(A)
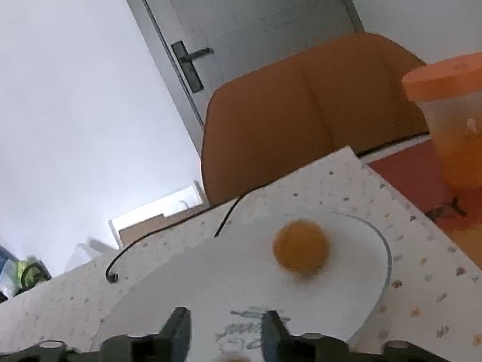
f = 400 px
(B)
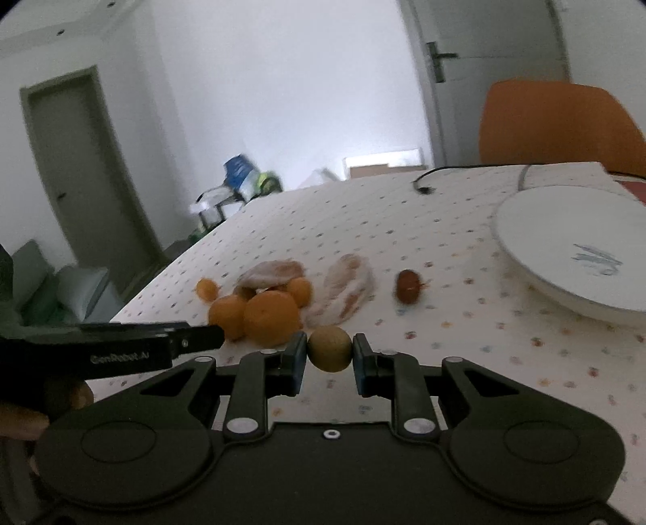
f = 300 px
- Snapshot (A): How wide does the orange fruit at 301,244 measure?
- about 4.2 cm
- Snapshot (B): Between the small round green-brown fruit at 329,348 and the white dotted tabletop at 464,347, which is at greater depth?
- the white dotted tabletop
